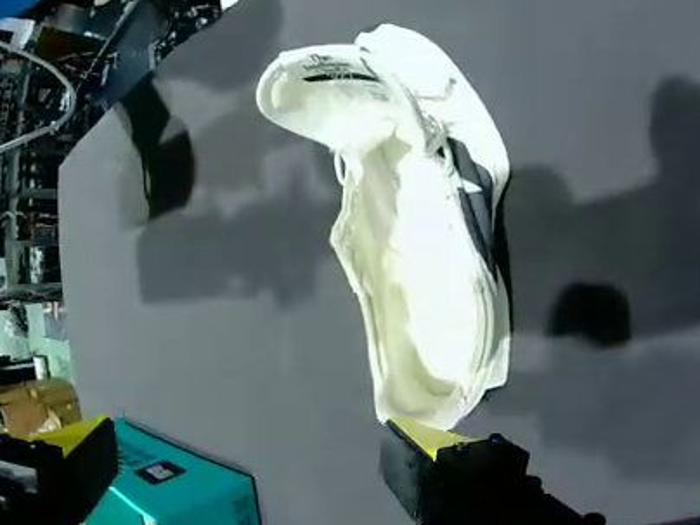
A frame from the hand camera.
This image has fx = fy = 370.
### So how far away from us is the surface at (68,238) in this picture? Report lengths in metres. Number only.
0.657

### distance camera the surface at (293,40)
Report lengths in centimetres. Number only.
34.3

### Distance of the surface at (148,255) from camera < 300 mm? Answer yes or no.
no

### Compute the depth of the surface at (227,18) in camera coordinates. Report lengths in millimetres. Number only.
390

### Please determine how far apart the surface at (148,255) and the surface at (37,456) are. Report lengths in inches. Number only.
19.1

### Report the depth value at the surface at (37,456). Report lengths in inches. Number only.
2.0

